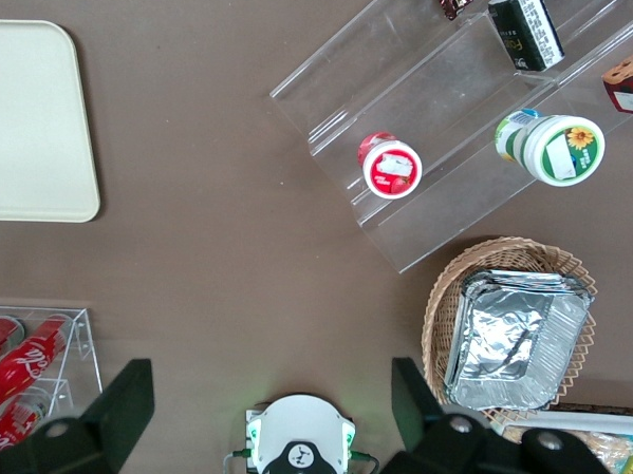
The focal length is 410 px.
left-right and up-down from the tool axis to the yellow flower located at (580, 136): 22.5 cm right, then 9.8 cm up.
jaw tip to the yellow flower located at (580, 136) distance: 29.8 cm.
